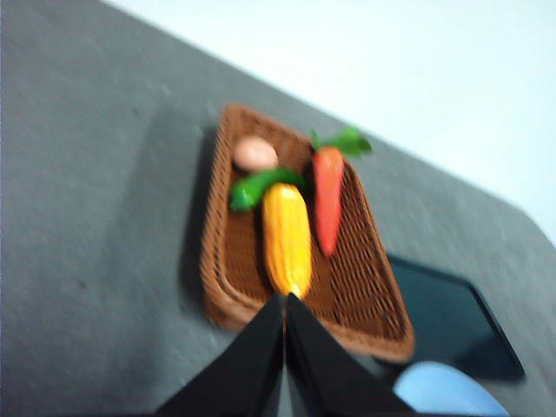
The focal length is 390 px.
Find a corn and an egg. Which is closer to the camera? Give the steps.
Corn: pixel (287, 229), depth: about 36.6 cm
Egg: pixel (255, 154), depth: about 45.3 cm
Comparison: 36.6 < 45.3
Closer to the camera: corn
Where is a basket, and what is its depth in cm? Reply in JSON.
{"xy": [354, 297], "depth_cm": 39.4}
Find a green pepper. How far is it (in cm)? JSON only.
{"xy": [248, 191], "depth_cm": 39.7}
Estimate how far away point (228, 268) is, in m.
0.353
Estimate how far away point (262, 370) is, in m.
0.080
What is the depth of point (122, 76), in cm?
49.3
